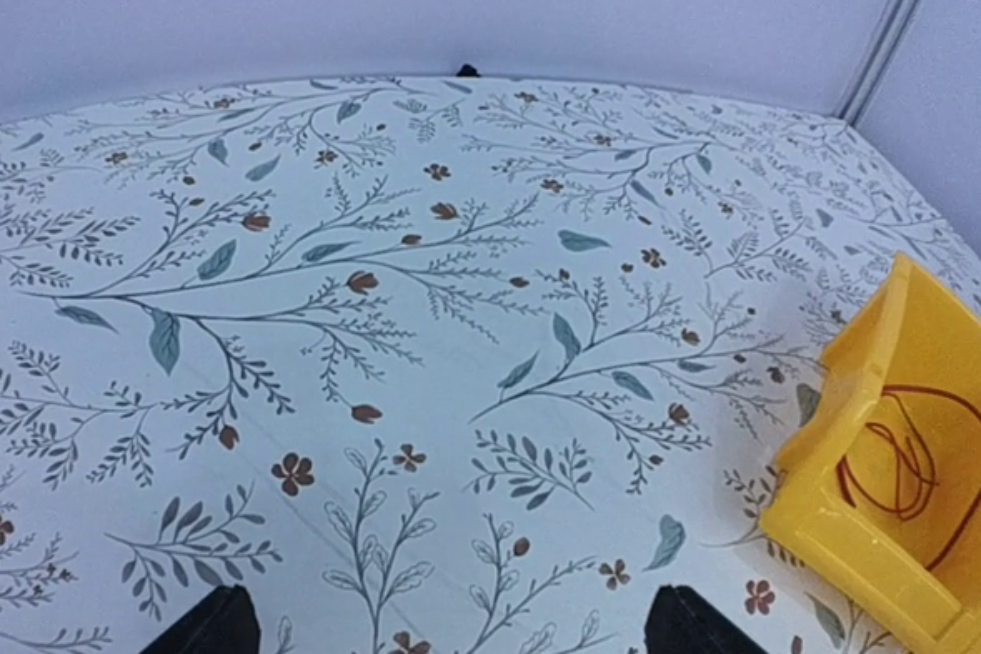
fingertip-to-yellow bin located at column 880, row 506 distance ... 26 centimeters
